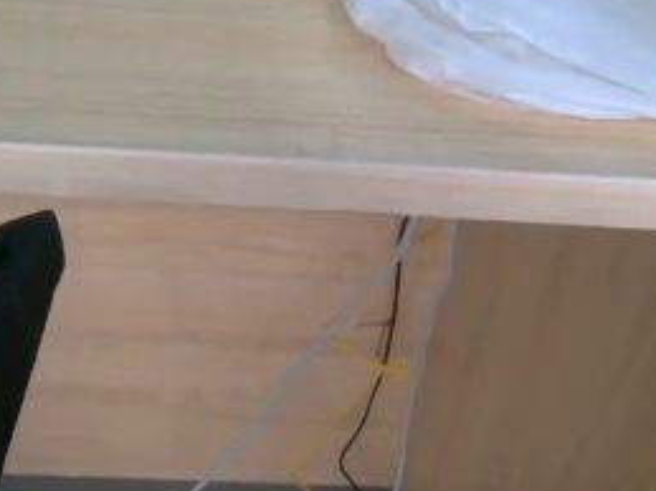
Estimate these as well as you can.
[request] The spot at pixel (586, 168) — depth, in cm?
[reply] 24.5 centimeters
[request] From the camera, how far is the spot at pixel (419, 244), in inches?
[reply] 34.1 inches
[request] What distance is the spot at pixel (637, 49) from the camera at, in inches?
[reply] 9.7 inches
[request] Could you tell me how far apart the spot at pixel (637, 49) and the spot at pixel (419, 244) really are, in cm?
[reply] 62.4 centimeters
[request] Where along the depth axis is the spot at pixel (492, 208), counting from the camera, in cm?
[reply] 24.6 centimeters
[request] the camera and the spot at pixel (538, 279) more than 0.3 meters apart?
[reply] yep
